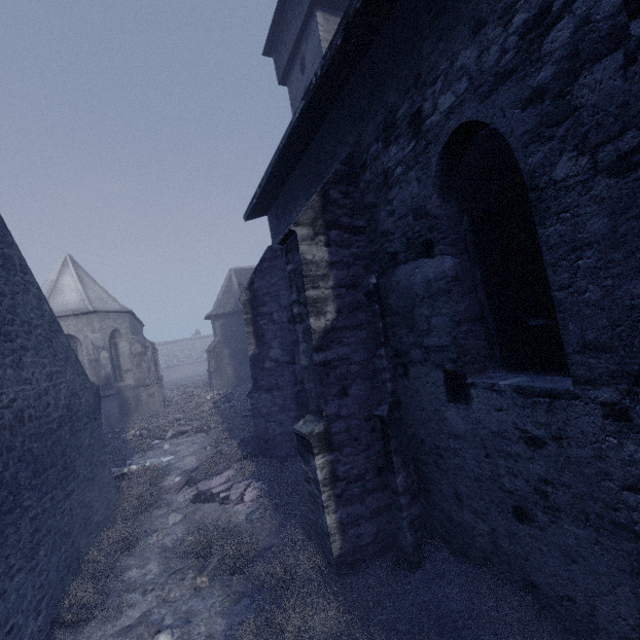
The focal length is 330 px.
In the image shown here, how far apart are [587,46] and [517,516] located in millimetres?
4114

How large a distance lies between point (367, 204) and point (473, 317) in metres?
2.34

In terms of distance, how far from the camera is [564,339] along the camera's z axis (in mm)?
2736

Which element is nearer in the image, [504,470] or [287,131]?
[504,470]

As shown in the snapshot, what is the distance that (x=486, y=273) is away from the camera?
3756mm

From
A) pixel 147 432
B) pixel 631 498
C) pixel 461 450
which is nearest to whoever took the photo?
pixel 631 498

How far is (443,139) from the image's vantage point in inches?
140

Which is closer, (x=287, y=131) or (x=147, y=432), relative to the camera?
(x=287, y=131)

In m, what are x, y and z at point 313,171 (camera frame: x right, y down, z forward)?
(-0.13, -2.95, 6.52)

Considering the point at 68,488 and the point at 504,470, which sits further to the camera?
the point at 68,488

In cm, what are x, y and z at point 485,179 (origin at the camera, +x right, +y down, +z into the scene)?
(182, -154, 359)

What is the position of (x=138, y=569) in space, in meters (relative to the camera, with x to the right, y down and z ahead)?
(-3.15, 4.33, 5.76)

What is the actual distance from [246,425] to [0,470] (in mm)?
10257

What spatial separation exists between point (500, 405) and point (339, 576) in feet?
10.1

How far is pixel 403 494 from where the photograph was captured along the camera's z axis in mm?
4672

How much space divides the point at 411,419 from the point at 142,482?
8676mm

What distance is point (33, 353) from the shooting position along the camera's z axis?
535cm

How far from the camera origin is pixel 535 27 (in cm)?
260

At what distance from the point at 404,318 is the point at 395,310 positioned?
0.73ft

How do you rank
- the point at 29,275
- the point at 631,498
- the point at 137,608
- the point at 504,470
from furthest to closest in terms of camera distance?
1. the point at 29,275
2. the point at 137,608
3. the point at 504,470
4. the point at 631,498

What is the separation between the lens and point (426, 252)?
403 cm

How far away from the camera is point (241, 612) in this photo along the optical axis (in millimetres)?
4424

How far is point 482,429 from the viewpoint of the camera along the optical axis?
3645 mm
